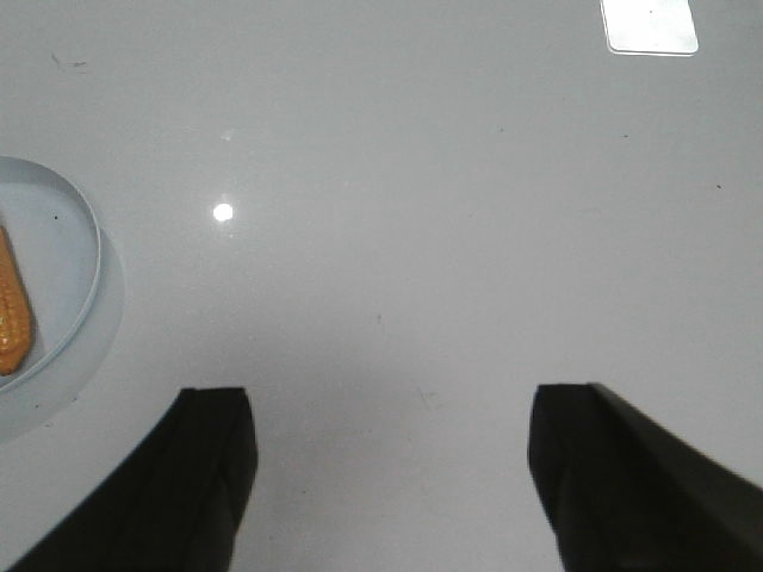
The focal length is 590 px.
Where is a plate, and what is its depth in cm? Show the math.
Location: (59, 255)
Edges: (50, 169), (50, 361)
Apparent size = 361 - 169 = 192 px
Real size ~ 14.0 cm
Distance = focal length * real size / apparent size = 590 * 14.0 / 192 = 43.0 cm
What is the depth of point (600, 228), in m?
0.432
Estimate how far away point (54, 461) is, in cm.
35.9
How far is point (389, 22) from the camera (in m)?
0.513
